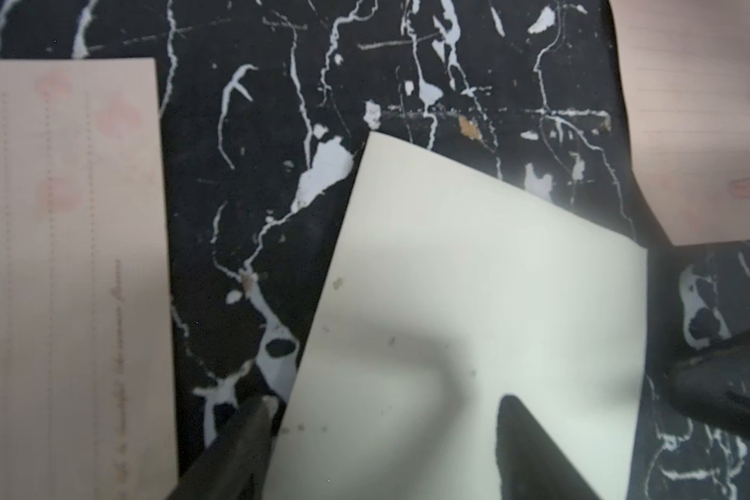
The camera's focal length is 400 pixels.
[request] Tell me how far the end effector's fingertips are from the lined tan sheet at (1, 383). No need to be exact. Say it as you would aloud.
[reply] Eight centimetres.
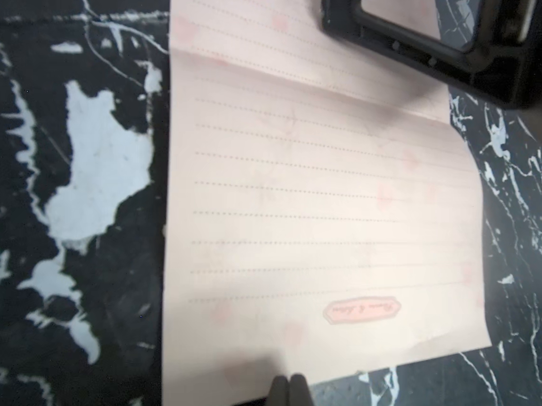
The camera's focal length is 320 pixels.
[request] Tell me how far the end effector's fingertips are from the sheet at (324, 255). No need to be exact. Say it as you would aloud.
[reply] Four centimetres.
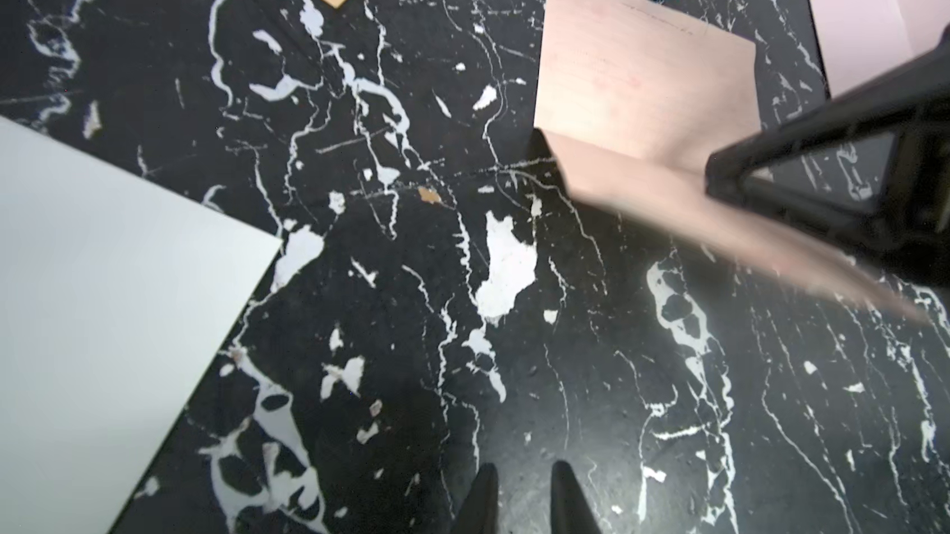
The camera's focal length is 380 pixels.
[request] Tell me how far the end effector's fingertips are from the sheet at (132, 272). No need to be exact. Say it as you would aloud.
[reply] Thirteen centimetres.
